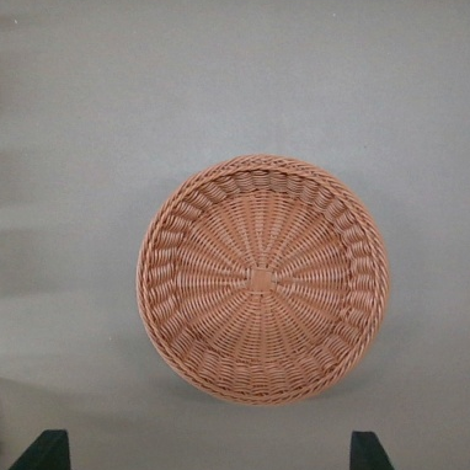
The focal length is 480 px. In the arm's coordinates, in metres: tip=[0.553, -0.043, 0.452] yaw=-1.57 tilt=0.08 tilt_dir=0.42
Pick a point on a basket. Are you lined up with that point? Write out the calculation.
Basket: at (263, 279)
Going straight down, the gripper lands at: (249, 294)
Offset right in the picture ≈ 0.019 m
Offset up in the picture ≈ 0.017 m
Picture right, in the arm's axes = (cos(yaw), sin(yaw)) = (cos(-1.57), sin(-1.57)) = (0.001, -1.000)
Picture up, in the arm's axes = (-sin(yaw), cos(yaw)) = (1.000, 0.001)
Move = offset right · picture right + offset up · picture up = 0.019 · (0.001, -1.000) + 0.017 · (1.000, 0.001) = (0.017, -0.019) m
Goal = tip + move = (0.553, -0.043) + (0.017, -0.019) = (0.570, -0.062) m
Distance to move = √(0.017² + (-0.019)²) = 0.025 m
Lined up (within 0.02 m)? 0.025 ≥ 0.02, so no
